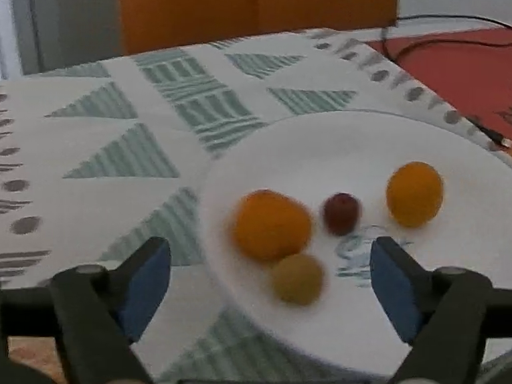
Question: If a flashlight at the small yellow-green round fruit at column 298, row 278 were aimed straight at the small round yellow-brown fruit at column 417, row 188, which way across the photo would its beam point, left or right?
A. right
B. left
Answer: A

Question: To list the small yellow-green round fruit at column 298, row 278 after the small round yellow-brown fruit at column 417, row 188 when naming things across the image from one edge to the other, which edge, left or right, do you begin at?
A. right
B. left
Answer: A

